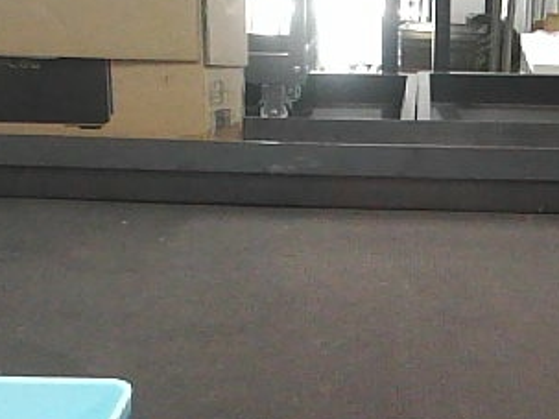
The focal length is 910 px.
Question: What's the depth of the cardboard box near <11, 32> in this frame?
Answer: Roughly 1036 mm.

Question: Identify the one closer to the camera: point <541, 383> or point <205, 148>.
Answer: Point <541, 383>.

Question: Say the depth of point <17, 163>.
Answer: Roughly 1048 mm.

